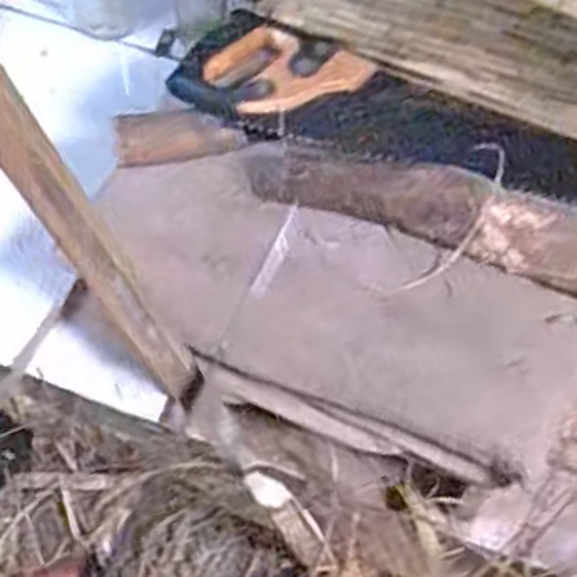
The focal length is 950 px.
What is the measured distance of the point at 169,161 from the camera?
0.79 meters

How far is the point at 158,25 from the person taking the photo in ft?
3.42

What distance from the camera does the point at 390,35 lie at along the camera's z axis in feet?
2.69

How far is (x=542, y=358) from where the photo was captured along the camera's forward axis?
702 millimetres

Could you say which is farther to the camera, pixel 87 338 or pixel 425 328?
pixel 87 338

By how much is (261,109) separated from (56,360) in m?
0.29

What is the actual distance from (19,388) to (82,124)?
34.1 centimetres

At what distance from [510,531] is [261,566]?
0.21m

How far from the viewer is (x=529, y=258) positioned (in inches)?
28.16

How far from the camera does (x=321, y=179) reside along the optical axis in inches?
29.08

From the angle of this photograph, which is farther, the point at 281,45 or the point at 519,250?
the point at 281,45

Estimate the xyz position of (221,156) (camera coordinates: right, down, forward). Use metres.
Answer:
(-0.056, -0.110, 0.788)

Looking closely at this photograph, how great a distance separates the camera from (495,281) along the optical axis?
72.0 cm

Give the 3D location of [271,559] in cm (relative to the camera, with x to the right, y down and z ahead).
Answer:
(-1.5, 23.1, 81.0)

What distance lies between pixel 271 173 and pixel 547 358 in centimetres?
24.9

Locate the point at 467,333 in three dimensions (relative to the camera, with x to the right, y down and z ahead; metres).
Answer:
(0.128, 0.033, 0.705)

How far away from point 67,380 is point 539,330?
402mm

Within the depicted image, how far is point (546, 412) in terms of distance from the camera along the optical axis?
689mm

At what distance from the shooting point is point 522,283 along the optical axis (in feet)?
2.37

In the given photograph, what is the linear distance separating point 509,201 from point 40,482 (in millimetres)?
459
